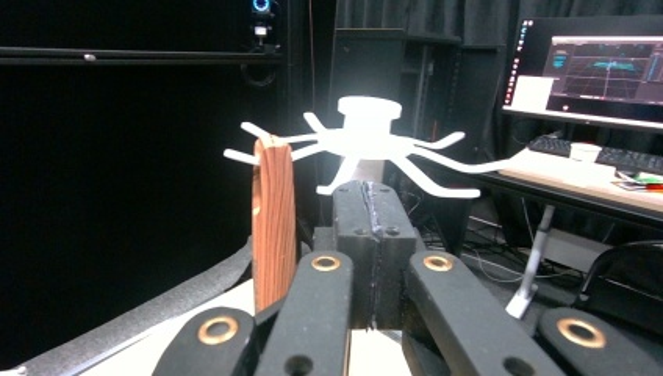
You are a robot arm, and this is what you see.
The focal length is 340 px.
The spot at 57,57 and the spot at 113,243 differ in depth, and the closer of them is the spot at 57,57.
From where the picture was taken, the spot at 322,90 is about 1.5m away.
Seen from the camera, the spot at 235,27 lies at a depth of 1.3m.
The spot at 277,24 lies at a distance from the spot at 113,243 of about 1.0m.
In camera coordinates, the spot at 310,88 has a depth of 1.4m.
